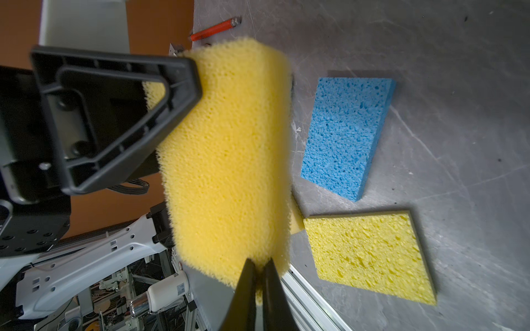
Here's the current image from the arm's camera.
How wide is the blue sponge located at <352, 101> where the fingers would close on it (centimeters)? 7.5
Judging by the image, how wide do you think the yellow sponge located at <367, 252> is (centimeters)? 7.8
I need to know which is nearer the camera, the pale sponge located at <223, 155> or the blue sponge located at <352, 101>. pale sponge
